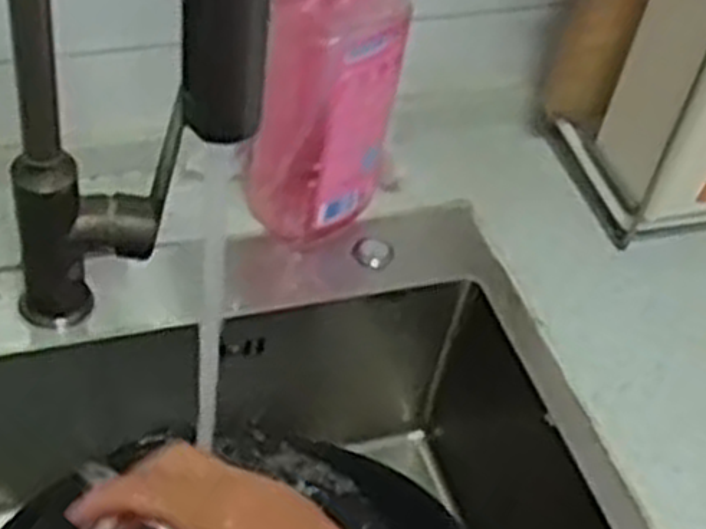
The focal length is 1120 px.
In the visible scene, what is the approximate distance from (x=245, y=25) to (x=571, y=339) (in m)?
0.435

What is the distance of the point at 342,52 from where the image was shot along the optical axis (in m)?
0.726

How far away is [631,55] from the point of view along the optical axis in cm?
83.7

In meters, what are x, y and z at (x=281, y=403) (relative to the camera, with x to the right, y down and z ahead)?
(-0.062, 0.120, 0.960)

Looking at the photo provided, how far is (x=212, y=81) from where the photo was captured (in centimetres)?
45.6

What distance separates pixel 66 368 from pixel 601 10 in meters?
0.464

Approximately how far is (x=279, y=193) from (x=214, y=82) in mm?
359

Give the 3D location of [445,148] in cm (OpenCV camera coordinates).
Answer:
(7.2, -9.1, 90.0)

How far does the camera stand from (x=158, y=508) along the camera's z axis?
47.3cm

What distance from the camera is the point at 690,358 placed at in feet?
2.660

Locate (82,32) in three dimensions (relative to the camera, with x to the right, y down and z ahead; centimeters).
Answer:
(-18.9, -16.2, 77.8)

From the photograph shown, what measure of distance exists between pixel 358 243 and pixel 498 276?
0.106 meters

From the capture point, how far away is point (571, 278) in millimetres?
847

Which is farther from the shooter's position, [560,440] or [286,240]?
[286,240]

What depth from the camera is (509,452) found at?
82.4 cm

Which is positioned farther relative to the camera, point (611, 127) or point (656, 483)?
point (611, 127)

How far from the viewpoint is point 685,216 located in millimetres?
854

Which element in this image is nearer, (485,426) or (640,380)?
(640,380)

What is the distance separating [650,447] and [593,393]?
0.051 metres

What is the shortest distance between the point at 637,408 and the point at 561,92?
0.265 metres

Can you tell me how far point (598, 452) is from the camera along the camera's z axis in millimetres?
735
